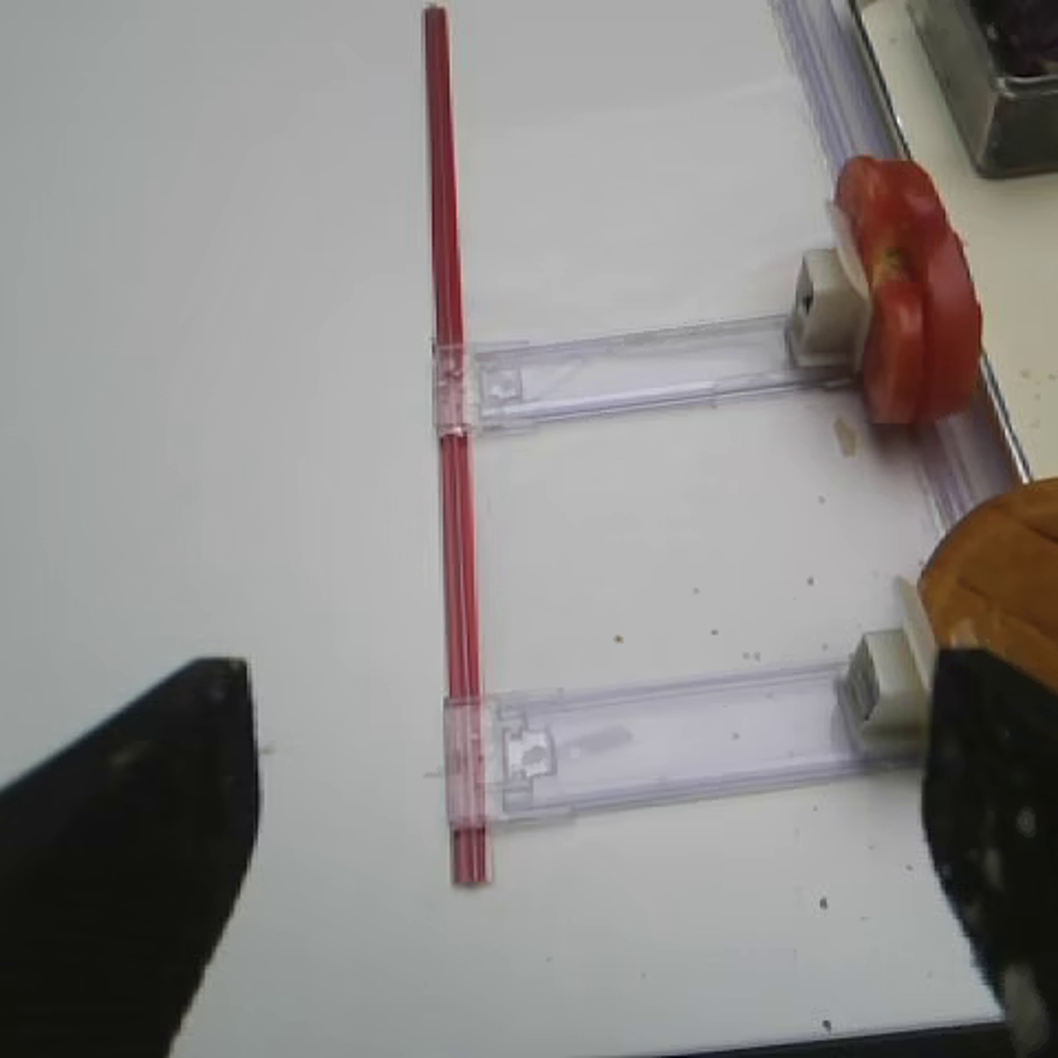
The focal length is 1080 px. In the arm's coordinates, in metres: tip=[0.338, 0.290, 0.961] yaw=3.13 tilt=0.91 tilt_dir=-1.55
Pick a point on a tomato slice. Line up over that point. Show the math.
Tomato slice: pixel (893, 362)
Where the gripper would land: (615, 961)
Gap right in the image: about 0.091 m
Gap up in the image: about 0.164 m
Image right, in the arm's axes = (cos(yaw), sin(yaw)) = (cos(3.13), sin(3.13)) = (-1.000, 0.012)
Image up, in the arm's axes = (-sin(yaw), cos(yaw)) = (-0.012, -1.000)
Move = gap right * image right + gap up * image up = 0.091 * (-1.000, 0.012) + 0.164 * (-0.012, -1.000) = (-0.093, -0.163) m
Target = tip + move = (0.338, 0.290) + (-0.093, -0.163) = (0.245, 0.127) m
Length of the move = sqrt((-0.093)^2 + (-0.163)^2) = 0.188 m
Lined up to begin with (within 0.02 m)? 0.188 >= 0.02, so no
